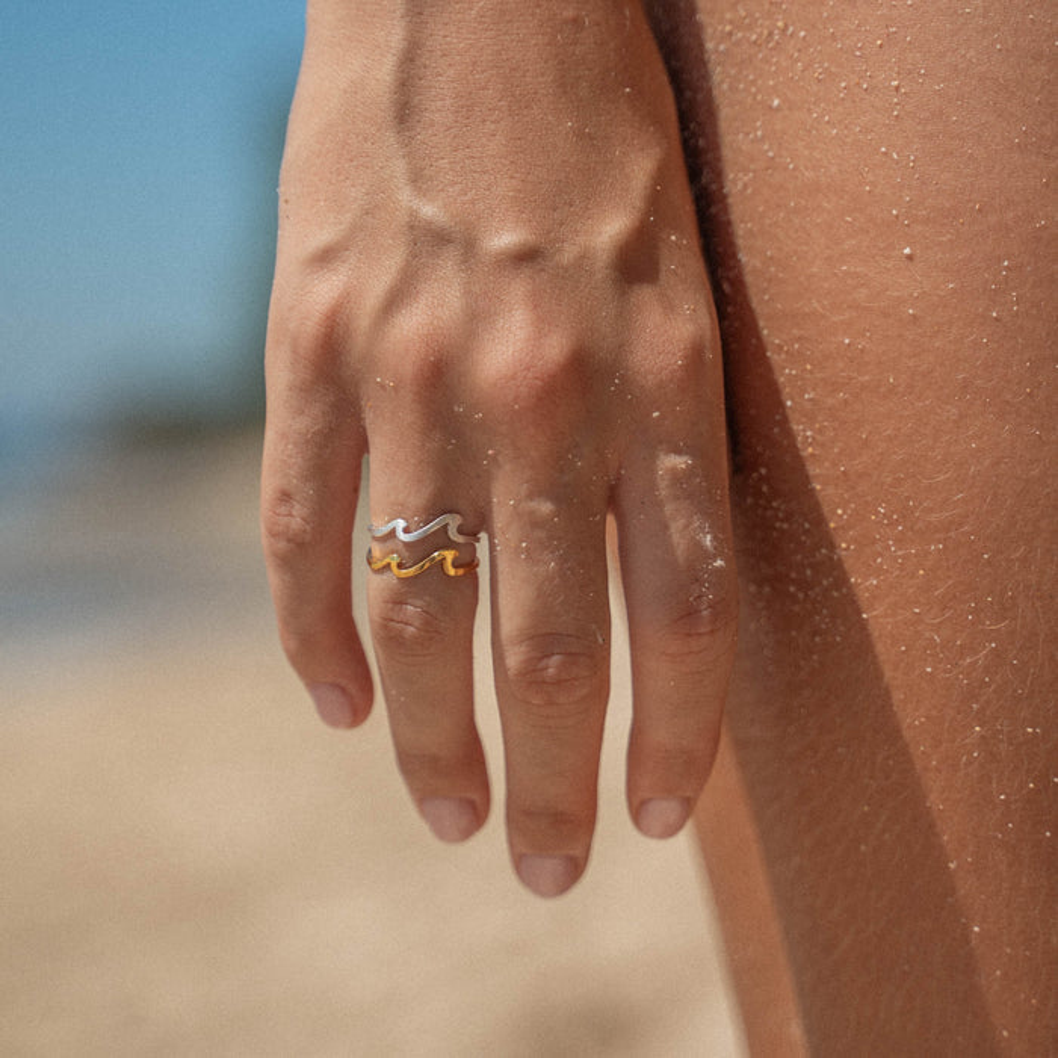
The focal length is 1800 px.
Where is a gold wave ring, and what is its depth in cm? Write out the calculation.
Pixel: (422, 566)
Endpoints: (368, 564), (476, 564)
Size in pixels = 476 - 368 = 108 px
Actual size ≈ 1.9 cm
Distance = focal length × actual size / size in pixels = 1800 × 1.9 / 108 = 31.7 cm
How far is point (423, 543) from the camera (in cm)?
32.0
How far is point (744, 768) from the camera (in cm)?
37.0
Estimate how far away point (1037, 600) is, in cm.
30.6
